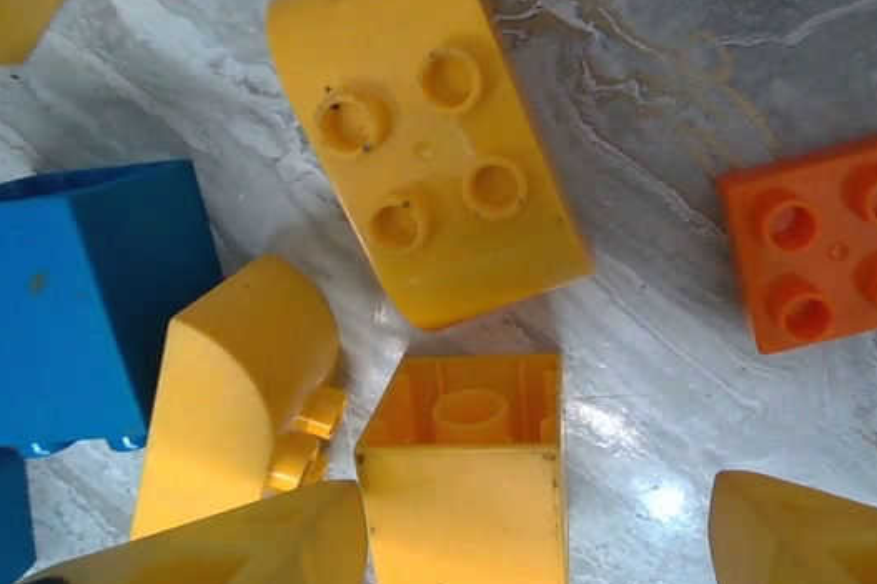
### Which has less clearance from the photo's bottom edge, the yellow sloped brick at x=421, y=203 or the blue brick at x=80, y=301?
The blue brick.

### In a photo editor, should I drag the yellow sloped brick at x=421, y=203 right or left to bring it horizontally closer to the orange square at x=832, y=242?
Right.

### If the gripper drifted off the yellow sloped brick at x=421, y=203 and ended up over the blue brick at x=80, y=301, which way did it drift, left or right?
Left.

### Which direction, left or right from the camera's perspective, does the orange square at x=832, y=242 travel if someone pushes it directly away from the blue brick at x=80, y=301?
Right.

